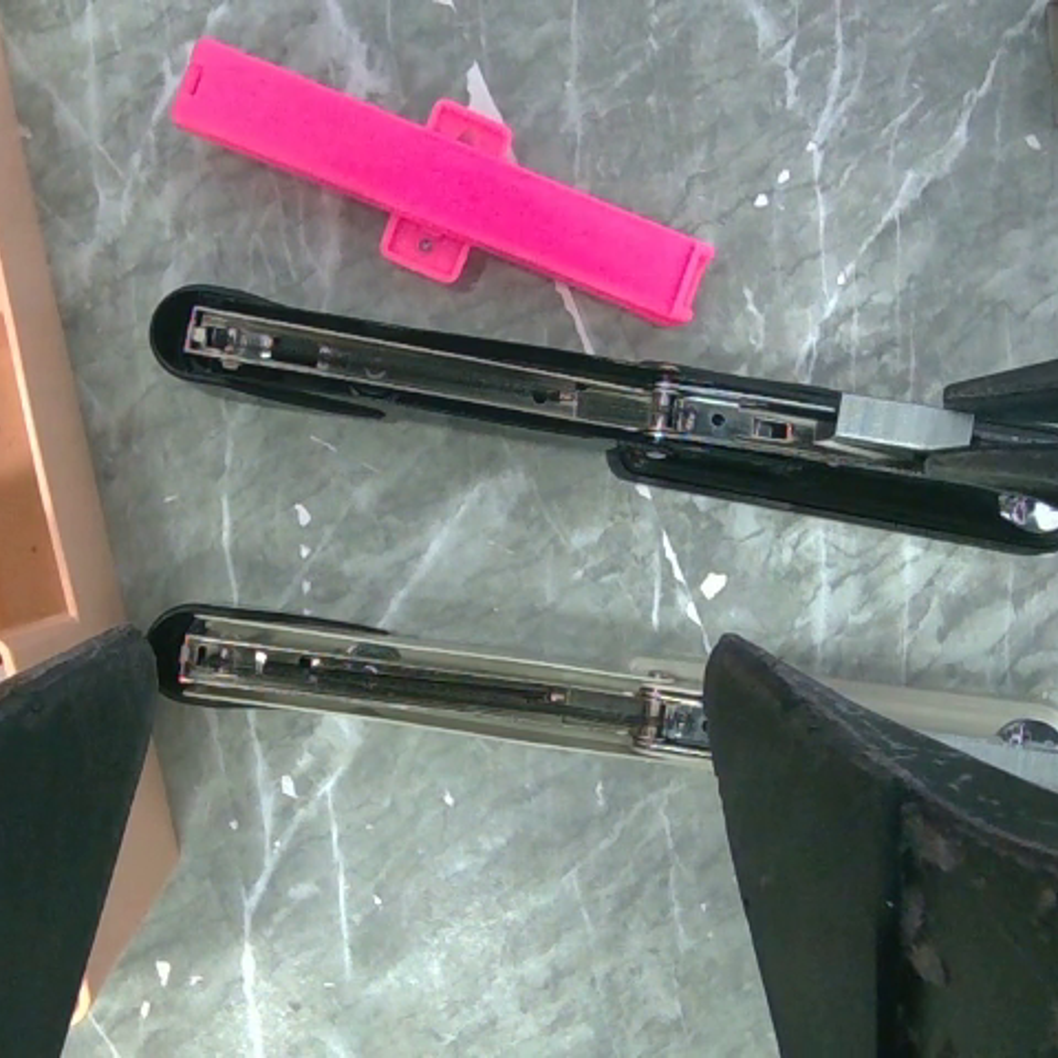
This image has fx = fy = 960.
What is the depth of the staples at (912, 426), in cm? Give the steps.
Physical size ≈ 3.7 cm
Endpoints: (838, 418), (973, 433)
Size in the image = √((973 - 838)² + (433 - 418)²) = 136 px
Distance = focal length · physical size / size in the image = 960 · 3.7 / 136 = 26.1 cm
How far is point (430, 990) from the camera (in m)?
0.293
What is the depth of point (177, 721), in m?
0.286
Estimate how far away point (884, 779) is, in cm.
8.8
